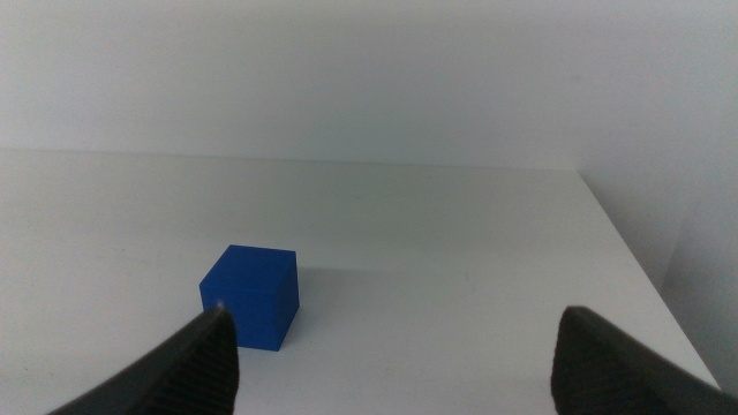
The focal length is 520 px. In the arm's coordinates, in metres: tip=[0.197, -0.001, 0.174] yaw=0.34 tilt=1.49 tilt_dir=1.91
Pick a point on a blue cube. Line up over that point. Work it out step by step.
Blue cube: pixel (250, 296)
Spot straight below the gripper: below the picture
Error right in the picture ≈ -0.082 m
Error up in the picture ≈ 0.187 m
Picture right, in the arm's axes = (cos(yaw), sin(yaw)) = (cos(0.34), sin(0.34)) = (0.943, 0.333)
Picture up, in the arm's axes = (-sin(yaw), cos(yaw)) = (-0.333, 0.943)
Move = error right × picture right + error up × picture up = -0.082 × (0.943, 0.333) + 0.187 × (-0.333, 0.943) = (-0.140, 0.149) m
New position = tip + move = (0.197, -0.001) + (-0.140, 0.149) = (0.057, 0.148) m
Distance to move = √((-0.140)² + 0.149²) = 0.204 m
Lined up already (within 0.02 m)? 0.204 ≥ 0.02, so no
